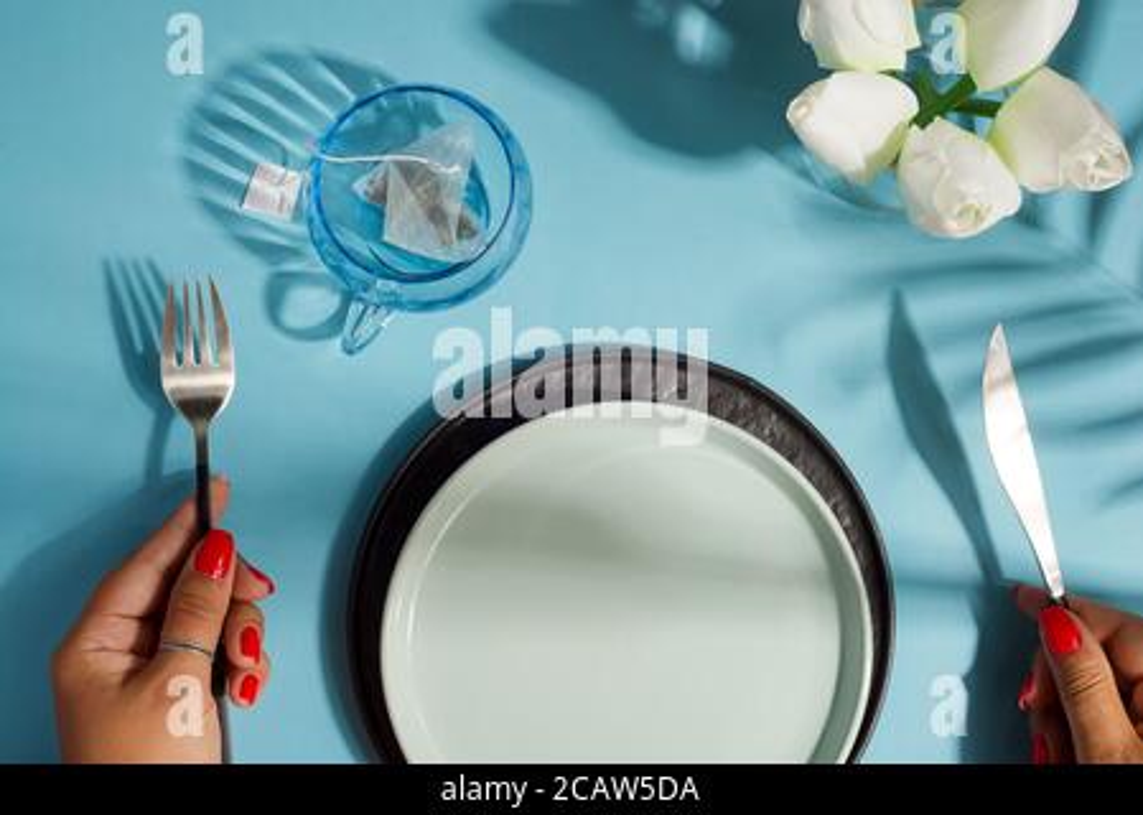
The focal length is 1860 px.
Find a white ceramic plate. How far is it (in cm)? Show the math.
Pixel: (627, 604)
Opposite edges: (388, 604), (866, 604)
Apparent size = 866 - 388 = 478 px
True size ≈ 21.1 cm
Depth = focal length × true size / apparent size = 1860 × 21.1 / 478 = 82.1 cm
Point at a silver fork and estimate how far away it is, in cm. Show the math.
Pixel: (202, 403)
Opposite edges: (197, 286), (227, 755)
Apparent size = √((227 - 197)² + (755 - 286)²) = 470 px
True size ≈ 20.3 cm
Depth = focal length × true size / apparent size = 1860 × 20.3 / 470 = 80.3 cm
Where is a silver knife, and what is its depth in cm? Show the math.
Pixel: (1019, 459)
Opposite edges: (996, 327), (1055, 602)
Apparent size = √((1055 - 996)² + (602 - 327)²) = 281 px
True size ≈ 12.6 cm
Depth = focal length × true size / apparent size = 1860 × 12.6 / 281 = 83.4 cm
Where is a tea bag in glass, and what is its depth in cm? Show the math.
Pixel: (426, 194)
Opposite edges: (426, 255), (428, 133)
Apparent size = √((428 - 426)² + (255 - 133)²) = 122 px
True size ≈ 5.3 cm
Depth = focal length × true size / apparent size = 1860 × 5.3 / 122 = 80.8 cm
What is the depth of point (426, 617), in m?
0.810
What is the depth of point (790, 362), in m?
0.842
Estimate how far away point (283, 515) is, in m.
0.822
